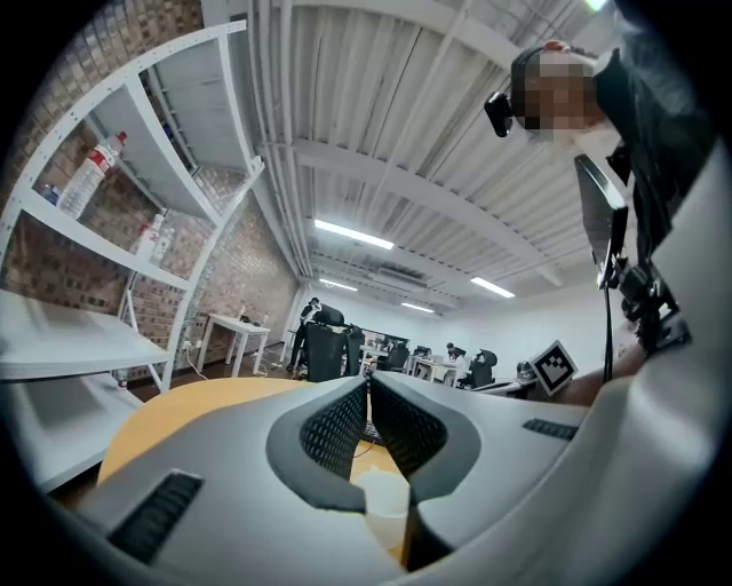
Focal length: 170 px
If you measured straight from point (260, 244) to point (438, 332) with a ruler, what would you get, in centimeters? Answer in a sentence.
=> The real-world distance between point (260, 244) and point (438, 332) is approximately 473.6 cm.
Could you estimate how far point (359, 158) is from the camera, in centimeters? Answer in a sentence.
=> Looking through the camera, point (359, 158) is about 159.5 cm away.
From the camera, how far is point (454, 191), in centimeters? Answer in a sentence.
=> The camera is separated from point (454, 191) by 184.3 cm.
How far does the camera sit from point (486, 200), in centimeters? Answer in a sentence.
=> Point (486, 200) sits 180.3 cm from the camera.
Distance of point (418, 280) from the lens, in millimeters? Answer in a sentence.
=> From the lens, point (418, 280) is about 4275 mm away.
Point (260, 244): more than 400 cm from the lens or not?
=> no
